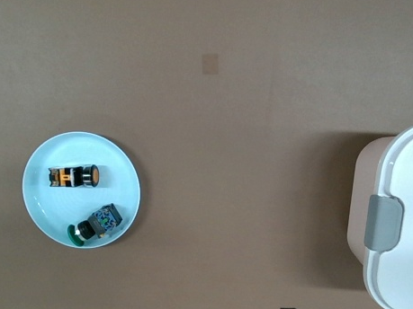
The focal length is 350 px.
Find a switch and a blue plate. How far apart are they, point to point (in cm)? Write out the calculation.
Switch: pixel (75, 175), depth ≈ 51.8 cm
Blue plate: pixel (39, 205), depth ≈ 56.2 cm
Difference in the image plane ≈ 8.7 cm
Depth difference = 56.2 - 51.8 = 4.4 cm
Straight-line distance = √(difference in the image plane² + depth difference²) = √(8.7² + 4.4²) = 9.7 cm
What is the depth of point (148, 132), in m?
0.54
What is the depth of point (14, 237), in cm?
58.0
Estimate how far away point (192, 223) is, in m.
0.56
